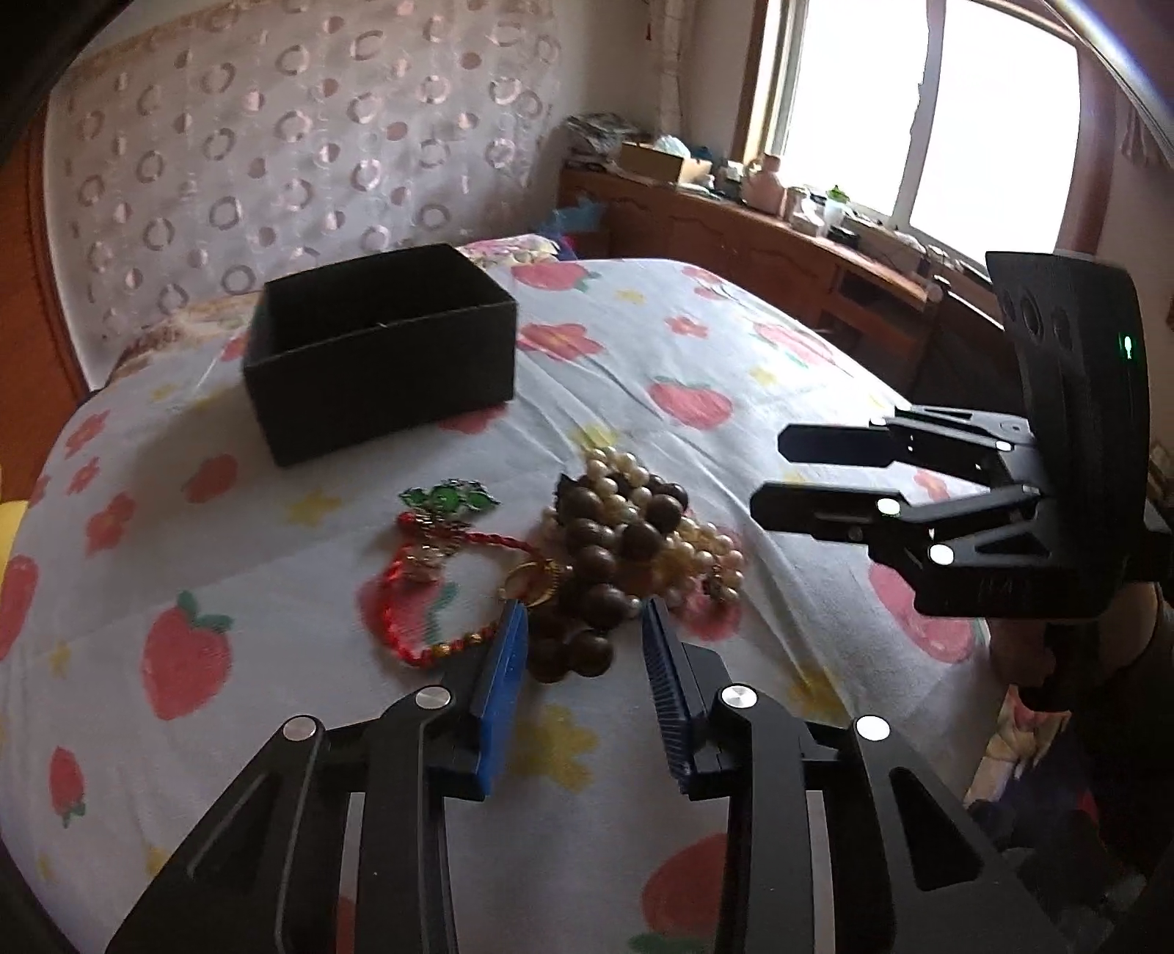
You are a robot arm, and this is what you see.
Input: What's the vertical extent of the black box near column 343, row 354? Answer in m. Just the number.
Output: 0.057
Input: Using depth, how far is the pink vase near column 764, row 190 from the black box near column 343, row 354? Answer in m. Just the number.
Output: 1.750
